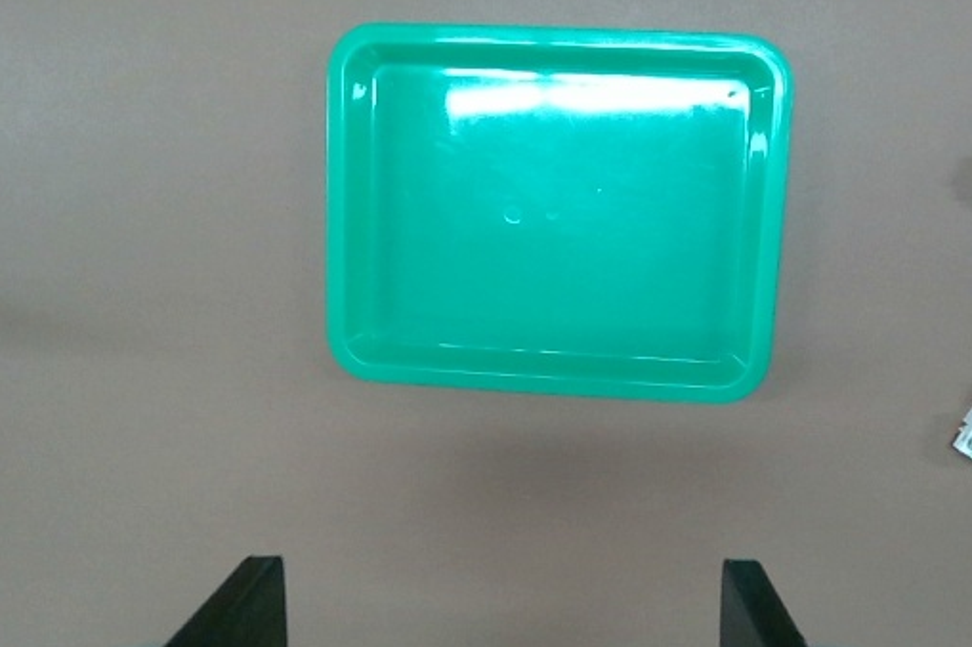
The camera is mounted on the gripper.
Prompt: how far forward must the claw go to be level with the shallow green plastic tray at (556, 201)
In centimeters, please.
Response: around 40.5 centimeters

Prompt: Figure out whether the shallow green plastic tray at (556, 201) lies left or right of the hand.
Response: right

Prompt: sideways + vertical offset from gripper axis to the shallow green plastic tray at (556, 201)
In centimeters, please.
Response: right: 1.3 centimeters; up: 9.9 centimeters

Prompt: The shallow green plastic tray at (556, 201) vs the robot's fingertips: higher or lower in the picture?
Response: higher

